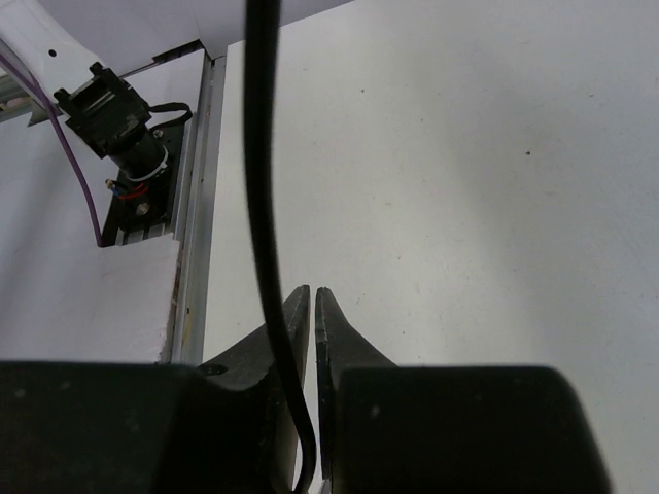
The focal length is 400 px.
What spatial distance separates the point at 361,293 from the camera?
1.215 feet

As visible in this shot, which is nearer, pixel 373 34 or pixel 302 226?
pixel 302 226

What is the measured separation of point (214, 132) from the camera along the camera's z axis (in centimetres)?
59.4

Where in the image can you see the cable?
[259, 154]

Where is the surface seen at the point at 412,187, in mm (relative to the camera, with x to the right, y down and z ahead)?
(86, -68, 420)

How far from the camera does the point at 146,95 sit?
2.255 ft

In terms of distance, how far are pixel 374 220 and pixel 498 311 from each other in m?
0.149

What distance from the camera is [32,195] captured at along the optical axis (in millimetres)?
625

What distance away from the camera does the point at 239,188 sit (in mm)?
497

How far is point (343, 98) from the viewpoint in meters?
0.533

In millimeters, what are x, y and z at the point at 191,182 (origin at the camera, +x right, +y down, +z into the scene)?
(-188, -95, 543)

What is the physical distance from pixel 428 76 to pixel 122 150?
15.54 inches

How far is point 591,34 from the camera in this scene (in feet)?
1.529

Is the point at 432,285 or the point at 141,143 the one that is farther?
the point at 141,143

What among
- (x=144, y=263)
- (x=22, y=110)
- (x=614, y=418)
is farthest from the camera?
(x=22, y=110)

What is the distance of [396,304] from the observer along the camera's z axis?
355 mm

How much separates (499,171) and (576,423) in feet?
1.343

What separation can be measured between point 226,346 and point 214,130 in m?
0.355
